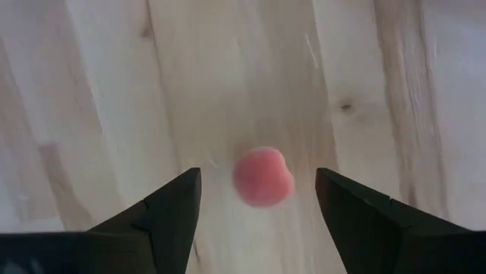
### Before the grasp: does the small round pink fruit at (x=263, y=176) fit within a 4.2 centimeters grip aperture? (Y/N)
Y

